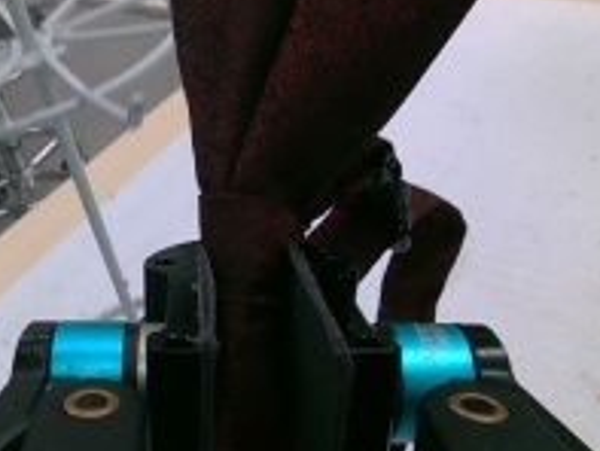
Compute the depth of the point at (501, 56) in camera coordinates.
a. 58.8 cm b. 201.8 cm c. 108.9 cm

a

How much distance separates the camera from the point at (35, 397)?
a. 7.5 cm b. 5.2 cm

a

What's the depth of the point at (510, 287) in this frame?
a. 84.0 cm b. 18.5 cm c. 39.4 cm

c

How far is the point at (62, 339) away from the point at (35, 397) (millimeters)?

9 mm

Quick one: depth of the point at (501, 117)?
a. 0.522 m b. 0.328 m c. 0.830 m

a

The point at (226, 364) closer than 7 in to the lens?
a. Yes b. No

a

